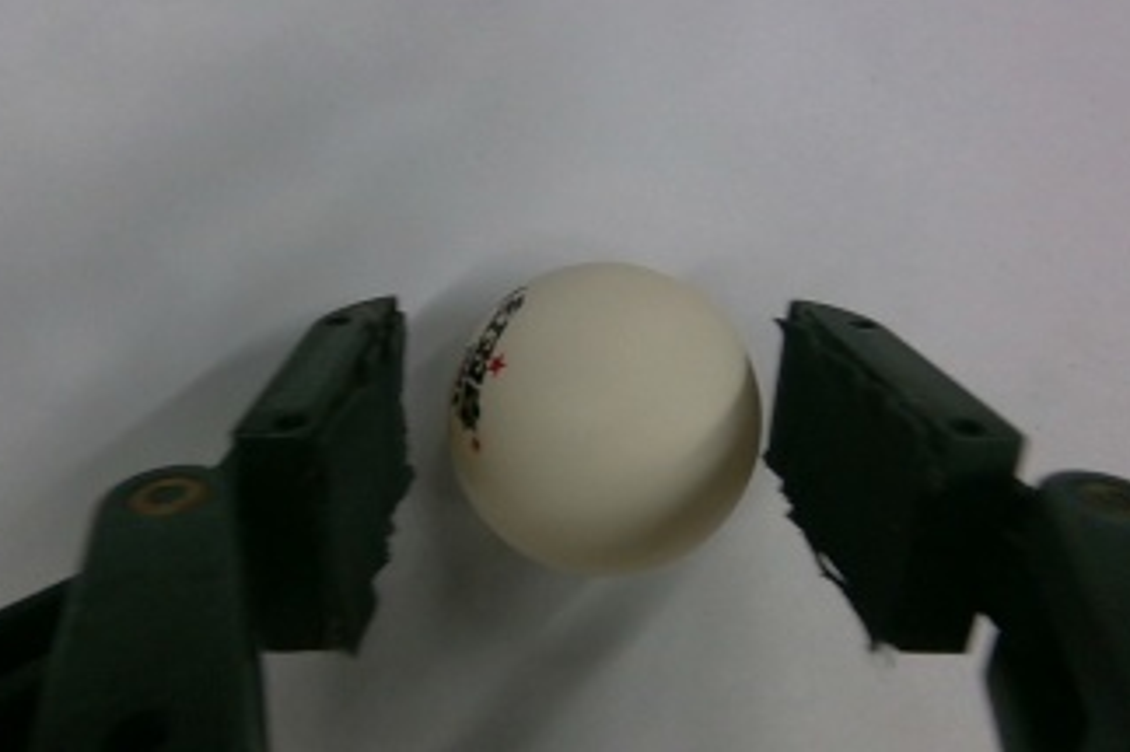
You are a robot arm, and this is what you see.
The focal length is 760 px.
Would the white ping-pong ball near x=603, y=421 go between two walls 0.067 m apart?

Yes

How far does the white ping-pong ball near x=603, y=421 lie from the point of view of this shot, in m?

About 0.087 m

